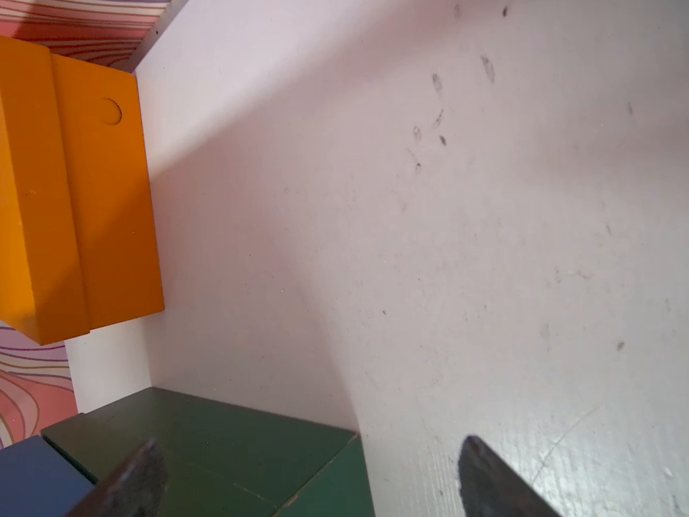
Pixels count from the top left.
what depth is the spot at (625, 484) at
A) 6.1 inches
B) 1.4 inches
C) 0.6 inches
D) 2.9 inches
A
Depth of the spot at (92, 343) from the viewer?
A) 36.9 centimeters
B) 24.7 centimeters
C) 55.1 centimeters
C
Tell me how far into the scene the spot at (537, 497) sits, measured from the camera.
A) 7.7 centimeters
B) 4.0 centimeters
A
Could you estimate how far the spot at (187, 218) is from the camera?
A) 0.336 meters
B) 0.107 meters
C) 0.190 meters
A
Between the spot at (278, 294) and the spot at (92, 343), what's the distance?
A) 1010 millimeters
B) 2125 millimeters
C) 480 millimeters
C
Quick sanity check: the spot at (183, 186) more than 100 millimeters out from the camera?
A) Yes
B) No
A
